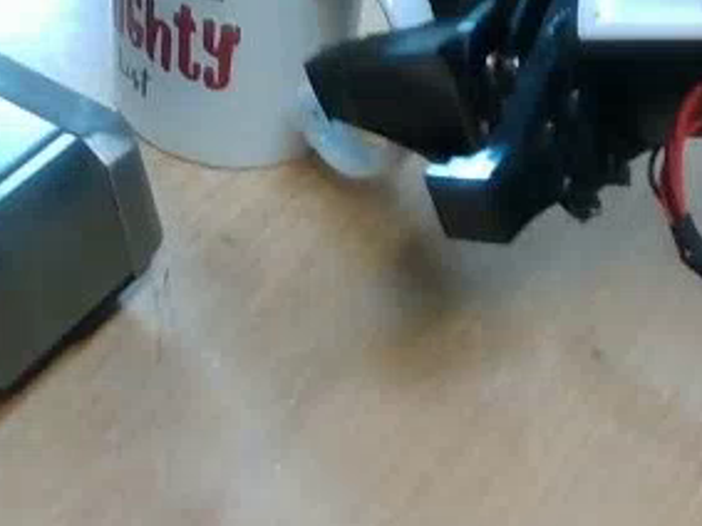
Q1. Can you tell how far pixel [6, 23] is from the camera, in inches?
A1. Maybe 20.9 in.

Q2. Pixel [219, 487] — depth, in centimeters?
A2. 39.2 cm.

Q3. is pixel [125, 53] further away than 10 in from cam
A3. Yes.

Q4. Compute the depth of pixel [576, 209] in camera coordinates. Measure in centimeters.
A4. Depth: 39.0 cm.

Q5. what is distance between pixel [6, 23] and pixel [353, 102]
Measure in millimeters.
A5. Just about 175 mm.

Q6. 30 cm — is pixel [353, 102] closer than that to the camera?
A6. No.

